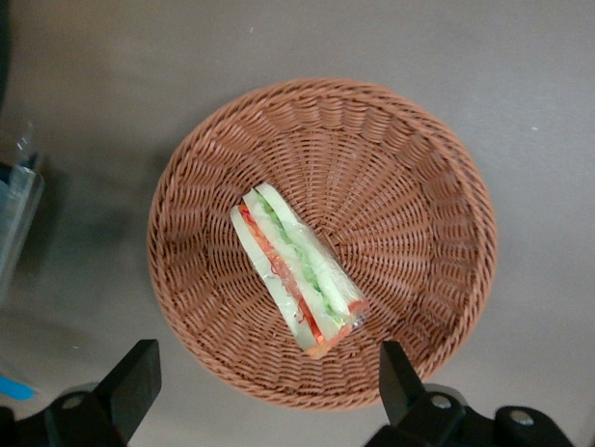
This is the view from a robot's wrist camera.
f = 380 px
Between the spot at pixel (436, 198) and the spot at pixel (68, 362), the nearer to the camera turns out to be the spot at pixel (436, 198).
Relative to the spot at pixel (251, 149), the spot at pixel (61, 372) is further back by 8 cm.
The z-distance from the camera to the spot at pixel (220, 186) is 35 cm.
